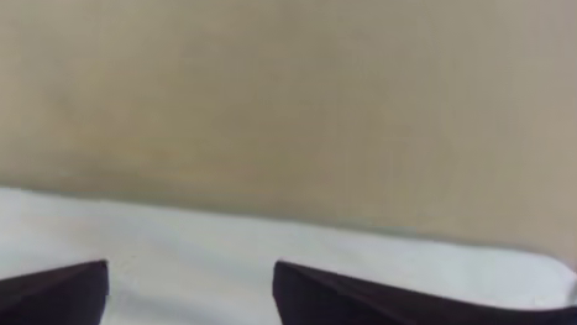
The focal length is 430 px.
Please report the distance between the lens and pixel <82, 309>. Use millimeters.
86 mm
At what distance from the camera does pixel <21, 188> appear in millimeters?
129 mm
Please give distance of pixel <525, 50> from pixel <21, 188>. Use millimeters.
278 mm
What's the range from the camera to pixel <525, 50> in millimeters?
232 mm
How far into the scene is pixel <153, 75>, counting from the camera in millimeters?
148 mm
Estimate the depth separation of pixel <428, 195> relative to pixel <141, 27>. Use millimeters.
51 mm
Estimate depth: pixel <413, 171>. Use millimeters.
193 mm
